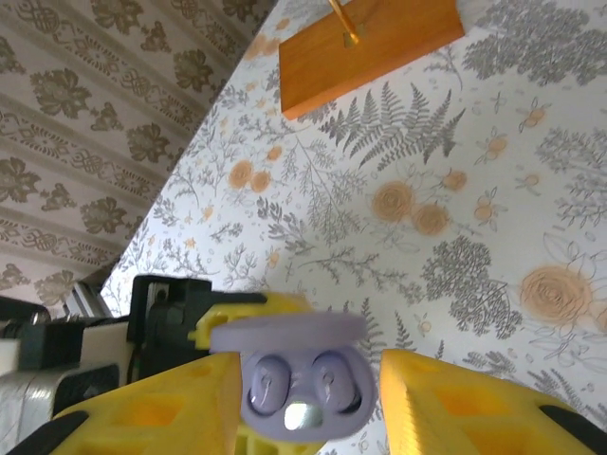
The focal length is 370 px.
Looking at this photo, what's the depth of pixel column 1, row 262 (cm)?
Approx. 53.8 cm

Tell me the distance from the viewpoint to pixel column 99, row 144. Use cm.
Approx. 56.2 cm

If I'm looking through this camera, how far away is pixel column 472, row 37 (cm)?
Approx. 35.6 cm

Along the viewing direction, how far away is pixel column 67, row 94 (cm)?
Approx. 50.9 cm

